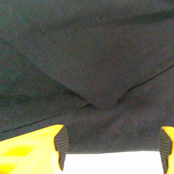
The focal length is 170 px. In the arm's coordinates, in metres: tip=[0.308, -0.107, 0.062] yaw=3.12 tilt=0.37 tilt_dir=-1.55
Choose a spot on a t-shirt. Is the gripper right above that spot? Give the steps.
T-shirt: at (119, 54)
Where the gripper would land: (114, 108)
Error right in the image ≈ 0.003 m
Error up in the image ≈ 0.045 m
Image right, in the arm's axes = (cos(yaw), sin(yaw)) = (cos(3.12), sin(3.12)) = (-1.000, 0.022)
Image up, in the arm's axes = (-sin(yaw), cos(yaw)) = (-0.022, -1.000)
Move = error right × image right + error up × image up = 0.003 × (-1.000, 0.022) + 0.045 × (-0.022, -1.000) = (-0.004, -0.045) m
Goal = tip + move = (0.308, -0.107) + (-0.004, -0.045) = (0.304, -0.152) m
Length of the move = √((-0.004)² + (-0.045)²) = 0.045 m
Lined up (within 0.02 m)? 0.045 ≥ 0.02, so no
